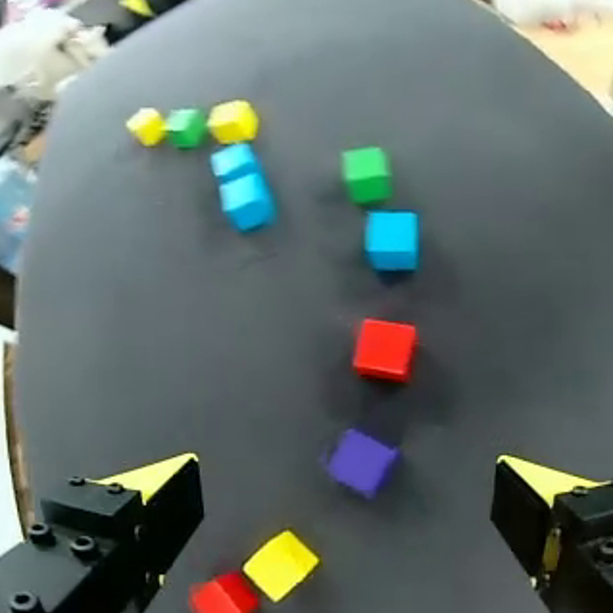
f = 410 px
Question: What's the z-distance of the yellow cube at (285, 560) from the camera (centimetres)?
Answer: Approximately 20.6 centimetres.

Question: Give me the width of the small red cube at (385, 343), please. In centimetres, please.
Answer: Approximately 3.4 centimetres.

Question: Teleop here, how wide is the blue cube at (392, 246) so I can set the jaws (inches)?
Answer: Approximately 1.3 inches.

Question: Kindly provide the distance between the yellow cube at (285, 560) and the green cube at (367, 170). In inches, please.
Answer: Approximately 10.6 inches.

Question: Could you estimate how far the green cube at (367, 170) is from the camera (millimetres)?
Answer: Approximately 286 millimetres.

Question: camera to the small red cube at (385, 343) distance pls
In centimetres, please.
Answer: Approximately 23.9 centimetres.

